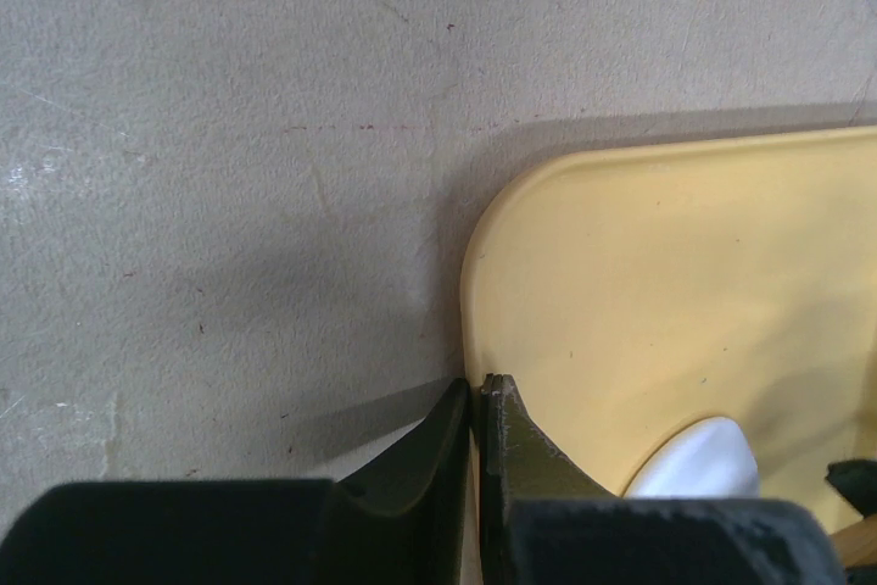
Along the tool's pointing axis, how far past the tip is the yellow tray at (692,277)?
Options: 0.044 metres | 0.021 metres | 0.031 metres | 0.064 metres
0.044 metres
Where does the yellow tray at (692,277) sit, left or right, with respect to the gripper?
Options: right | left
right
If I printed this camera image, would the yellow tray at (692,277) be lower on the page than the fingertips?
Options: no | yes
no
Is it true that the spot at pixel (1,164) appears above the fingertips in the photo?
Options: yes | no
yes
